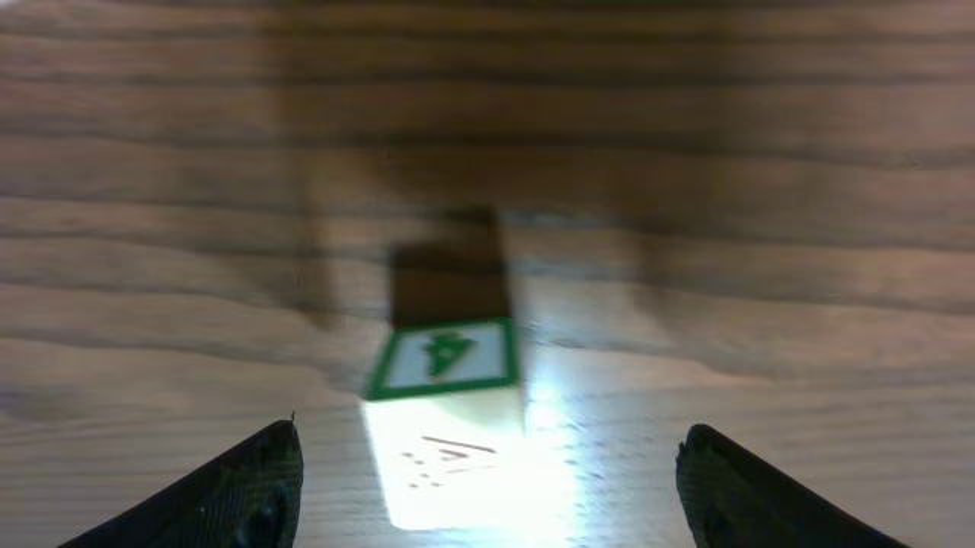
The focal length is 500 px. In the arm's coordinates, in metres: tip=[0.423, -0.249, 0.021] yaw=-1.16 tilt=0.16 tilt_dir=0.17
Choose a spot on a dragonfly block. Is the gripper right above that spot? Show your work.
Dragonfly block: pixel (442, 398)
Spot straight below the gripper: (487, 450)
Gap right in the picture ≈ -0.008 m
Gap up in the picture ≈ 0.013 m
Picture right, in the arm's axes = (cos(yaw), sin(yaw)) = (cos(-1.16), sin(-1.16)) = (0.399, -0.917)
Picture up, in the arm's axes = (-sin(yaw), cos(yaw)) = (0.917, 0.399)
Move = gap right × picture right + gap up × picture up = -0.008 × (0.399, -0.917) + 0.013 × (0.917, 0.399) = (0.009, 0.013) m
New position = tip + move = (0.423, -0.249) + (0.009, 0.013) = (0.432, -0.236) m
Length of the move = √(0.009² + 0.013²) = 0.016 m
Lined up (within 0.02 m)? 0.016 < 0.02, so yes
